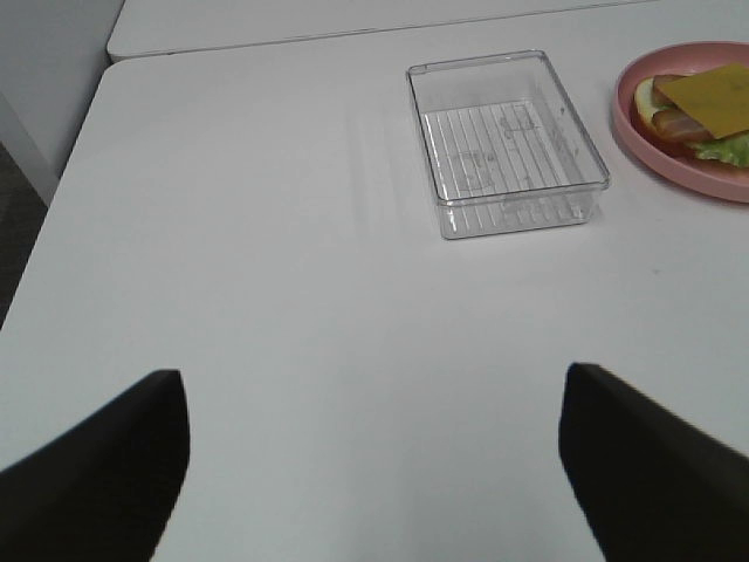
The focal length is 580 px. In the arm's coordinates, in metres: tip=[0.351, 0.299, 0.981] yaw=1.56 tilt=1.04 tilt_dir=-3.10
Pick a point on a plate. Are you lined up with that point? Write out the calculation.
Plate: at (710, 178)
Going straight down, the gripper lands: below the picture
Error right in the picture ≈ 0.259 m
Error up in the picture ≈ 0.288 m
Picture right, in the arm's axes = (cos(yaw), sin(yaw)) = (cos(1.56), sin(1.56)) = (0.011, 1.000)
Picture up, in the arm's axes = (-sin(yaw), cos(yaw)) = (-1.000, 0.011)
Move = error right · picture right + error up · picture up = 0.259 · (0.011, 1.000) + 0.288 · (-1.000, 0.011) = (-0.285, 0.262) m
Target = tip + move = (0.351, 0.299) + (-0.285, 0.262) = (0.066, 0.561) m
Distance to move = √((-0.285)² + 0.262²) = 0.387 m
Lined up (within 0.02 m)? 0.387 ≥ 0.02, so no
